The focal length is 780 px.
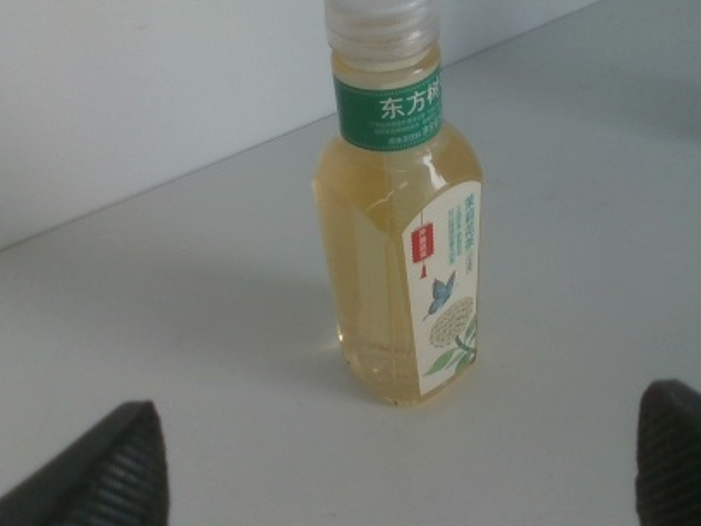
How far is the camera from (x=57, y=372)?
1.443ft

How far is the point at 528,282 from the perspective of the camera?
0.444 metres

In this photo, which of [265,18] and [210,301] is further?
[265,18]

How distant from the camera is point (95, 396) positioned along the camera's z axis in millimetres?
424

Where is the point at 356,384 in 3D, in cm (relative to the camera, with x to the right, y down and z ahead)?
(0.3, 6.3, 40.7)

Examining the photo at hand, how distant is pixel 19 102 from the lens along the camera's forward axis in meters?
0.469

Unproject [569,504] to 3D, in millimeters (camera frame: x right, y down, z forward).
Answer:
(98, 108, 344)

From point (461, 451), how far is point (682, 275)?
0.561ft

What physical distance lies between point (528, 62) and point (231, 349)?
34.5cm

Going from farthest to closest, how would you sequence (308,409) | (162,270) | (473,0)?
(473,0) → (162,270) → (308,409)

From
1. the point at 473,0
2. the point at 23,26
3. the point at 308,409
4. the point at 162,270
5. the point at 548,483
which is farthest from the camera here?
the point at 473,0

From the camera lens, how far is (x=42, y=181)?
1.670ft

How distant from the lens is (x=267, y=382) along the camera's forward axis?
0.416 m

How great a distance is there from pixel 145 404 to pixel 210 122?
448 mm

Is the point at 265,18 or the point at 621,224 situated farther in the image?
the point at 265,18

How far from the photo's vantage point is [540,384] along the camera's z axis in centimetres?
39.3

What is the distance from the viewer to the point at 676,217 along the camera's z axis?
1.536 ft

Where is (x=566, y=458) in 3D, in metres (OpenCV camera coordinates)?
(0.101, 0.091, 0.361)

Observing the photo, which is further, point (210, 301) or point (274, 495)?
point (210, 301)

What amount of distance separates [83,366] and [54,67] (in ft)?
0.576

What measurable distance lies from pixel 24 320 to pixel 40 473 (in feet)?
1.332

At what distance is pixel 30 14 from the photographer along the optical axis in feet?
1.445

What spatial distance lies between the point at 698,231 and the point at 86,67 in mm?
379
